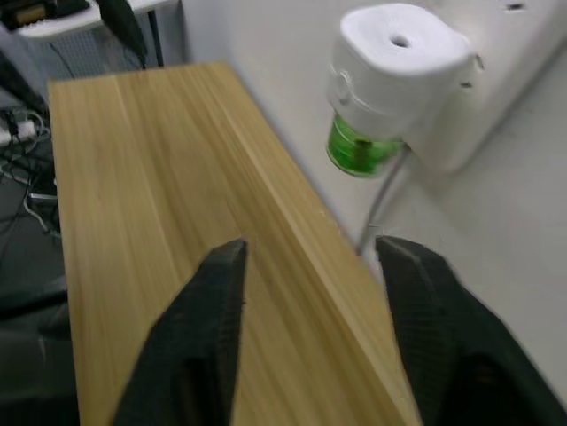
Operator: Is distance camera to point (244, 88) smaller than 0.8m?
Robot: yes
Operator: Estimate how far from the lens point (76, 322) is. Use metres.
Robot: Looks like 0.305m.
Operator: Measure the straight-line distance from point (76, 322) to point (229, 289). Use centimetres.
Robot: The distance is about 30.1cm.
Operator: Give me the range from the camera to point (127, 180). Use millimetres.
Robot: The depth is 426mm.
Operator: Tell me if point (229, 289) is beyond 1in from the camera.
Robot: yes
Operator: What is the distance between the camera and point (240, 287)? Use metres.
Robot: 0.085m.
